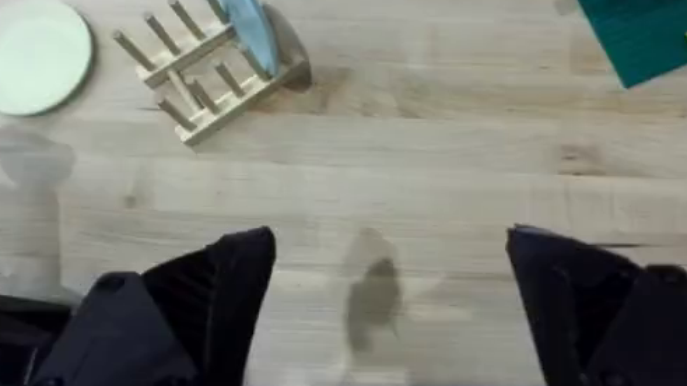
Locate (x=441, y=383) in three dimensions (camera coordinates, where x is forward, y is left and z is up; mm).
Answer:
(391, -76, -149)

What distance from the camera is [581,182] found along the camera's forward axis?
41.1cm

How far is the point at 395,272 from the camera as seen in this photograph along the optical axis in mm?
415

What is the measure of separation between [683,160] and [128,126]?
1.571ft

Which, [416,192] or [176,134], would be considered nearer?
[416,192]

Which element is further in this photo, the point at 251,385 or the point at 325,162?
the point at 325,162

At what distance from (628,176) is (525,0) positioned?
0.182 m

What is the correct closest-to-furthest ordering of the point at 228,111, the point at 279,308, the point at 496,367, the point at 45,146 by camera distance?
the point at 496,367
the point at 279,308
the point at 228,111
the point at 45,146

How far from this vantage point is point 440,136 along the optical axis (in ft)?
1.428

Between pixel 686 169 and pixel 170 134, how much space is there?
1.449 feet

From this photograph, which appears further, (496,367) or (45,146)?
(45,146)

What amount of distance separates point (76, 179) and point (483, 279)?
0.359m

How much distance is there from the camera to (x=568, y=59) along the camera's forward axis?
43.6 centimetres

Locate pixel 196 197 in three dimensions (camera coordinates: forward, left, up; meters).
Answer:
(0.450, 0.124, -0.004)

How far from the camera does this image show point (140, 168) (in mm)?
462

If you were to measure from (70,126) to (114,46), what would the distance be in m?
0.083

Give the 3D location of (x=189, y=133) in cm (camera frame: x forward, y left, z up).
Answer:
(45.1, 13.0, 5.1)

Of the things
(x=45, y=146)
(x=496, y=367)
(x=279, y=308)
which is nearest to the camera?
(x=496, y=367)

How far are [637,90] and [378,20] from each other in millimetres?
235

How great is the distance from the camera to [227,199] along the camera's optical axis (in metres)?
0.446

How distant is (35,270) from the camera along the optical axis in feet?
1.486

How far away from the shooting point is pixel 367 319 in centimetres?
40.9

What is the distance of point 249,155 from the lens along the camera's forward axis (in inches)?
17.82
